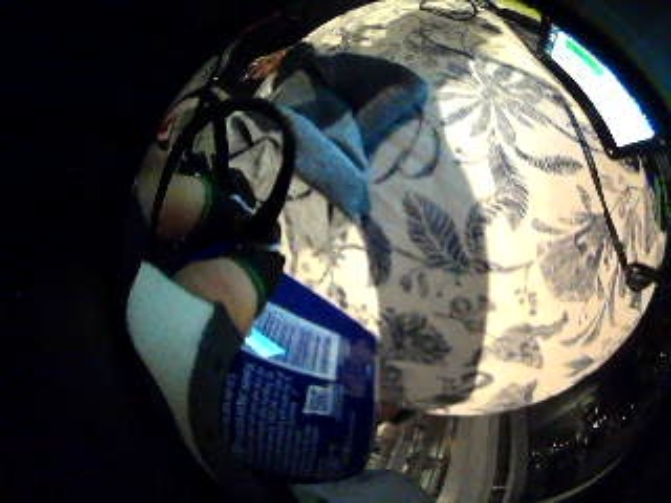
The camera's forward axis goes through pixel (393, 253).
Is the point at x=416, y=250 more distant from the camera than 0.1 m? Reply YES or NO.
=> YES
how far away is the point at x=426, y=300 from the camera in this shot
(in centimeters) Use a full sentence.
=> Seen from the camera, the point at x=426, y=300 lies at a depth of 15.5 cm.
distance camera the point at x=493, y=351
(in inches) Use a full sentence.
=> The point at x=493, y=351 lies at roughly 5.4 in from the camera.
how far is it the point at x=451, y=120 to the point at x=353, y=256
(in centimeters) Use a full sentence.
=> Between the point at x=451, y=120 and the point at x=353, y=256, the distance is 15.6 cm.
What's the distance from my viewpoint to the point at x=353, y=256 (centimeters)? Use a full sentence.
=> The distance between the lens and the point at x=353, y=256 is 17.6 cm.
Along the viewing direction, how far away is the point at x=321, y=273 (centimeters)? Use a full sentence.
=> In camera coordinates, the point at x=321, y=273 has a depth of 19.8 cm.
